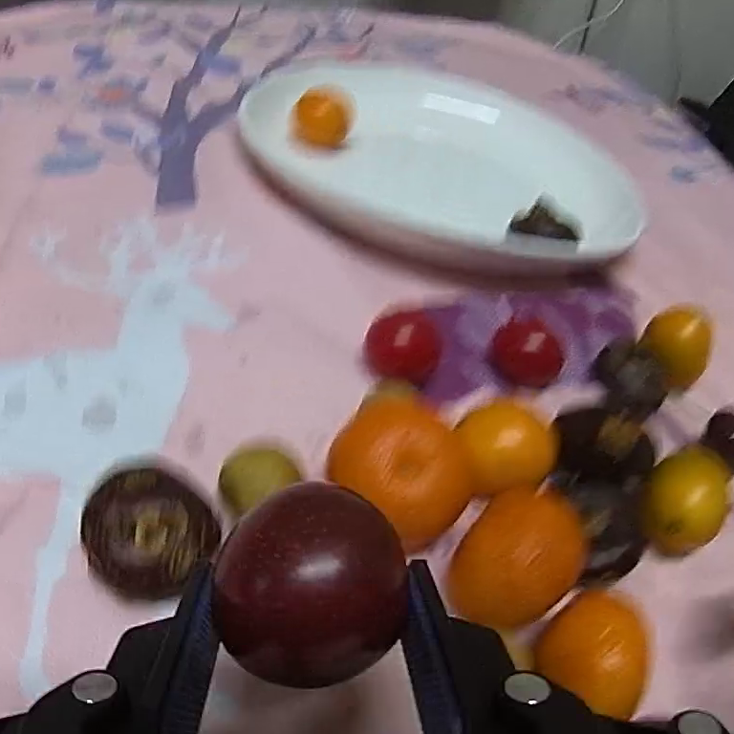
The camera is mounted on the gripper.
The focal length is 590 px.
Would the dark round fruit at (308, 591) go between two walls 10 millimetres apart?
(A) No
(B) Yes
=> A
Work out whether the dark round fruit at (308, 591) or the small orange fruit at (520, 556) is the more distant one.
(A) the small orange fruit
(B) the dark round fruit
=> A
